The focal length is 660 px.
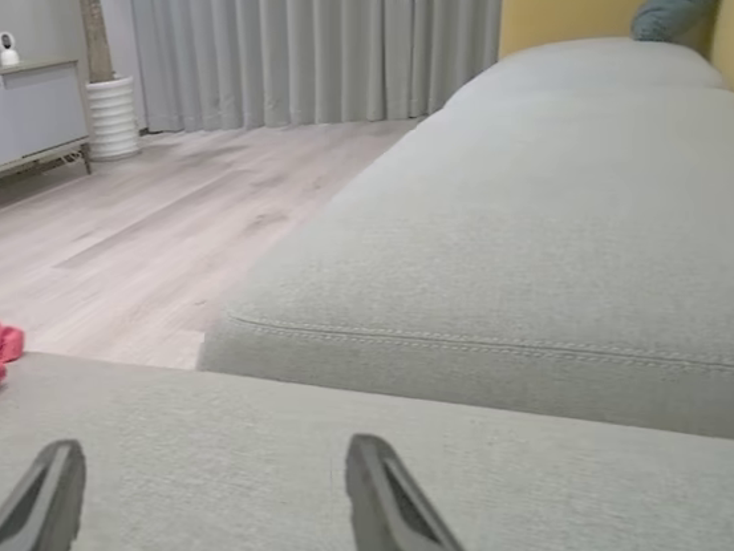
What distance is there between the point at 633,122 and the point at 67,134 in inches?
102.31

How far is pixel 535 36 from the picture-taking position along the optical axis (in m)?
2.648

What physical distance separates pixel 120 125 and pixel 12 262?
1.700 metres

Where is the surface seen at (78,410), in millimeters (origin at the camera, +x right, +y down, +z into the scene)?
(-150, 69, 320)

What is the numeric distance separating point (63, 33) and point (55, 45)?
0.319 ft

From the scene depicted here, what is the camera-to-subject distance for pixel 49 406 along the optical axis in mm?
323

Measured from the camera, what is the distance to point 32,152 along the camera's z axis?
2698 millimetres

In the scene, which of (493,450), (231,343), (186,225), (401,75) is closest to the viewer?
(493,450)

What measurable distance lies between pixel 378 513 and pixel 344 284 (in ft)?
1.510

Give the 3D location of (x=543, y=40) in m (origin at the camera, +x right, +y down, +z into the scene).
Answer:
(0.577, -0.787, 2.640)

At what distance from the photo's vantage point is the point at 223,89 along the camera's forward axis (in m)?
3.985

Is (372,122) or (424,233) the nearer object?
(424,233)

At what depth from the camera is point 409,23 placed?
366.3 cm

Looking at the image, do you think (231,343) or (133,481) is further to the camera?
(231,343)

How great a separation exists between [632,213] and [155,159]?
295.2 cm

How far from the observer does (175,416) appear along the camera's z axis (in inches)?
12.32

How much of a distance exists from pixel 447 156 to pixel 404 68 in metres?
2.980

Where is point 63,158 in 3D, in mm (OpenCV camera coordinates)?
(-1526, -617, 3241)

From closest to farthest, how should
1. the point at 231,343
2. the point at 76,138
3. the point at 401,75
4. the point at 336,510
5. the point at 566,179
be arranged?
the point at 336,510, the point at 231,343, the point at 566,179, the point at 76,138, the point at 401,75

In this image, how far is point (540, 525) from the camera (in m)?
0.235

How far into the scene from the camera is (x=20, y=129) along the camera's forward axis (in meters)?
2.629

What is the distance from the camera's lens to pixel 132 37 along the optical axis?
3.968 meters

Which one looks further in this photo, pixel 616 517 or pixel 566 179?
pixel 566 179
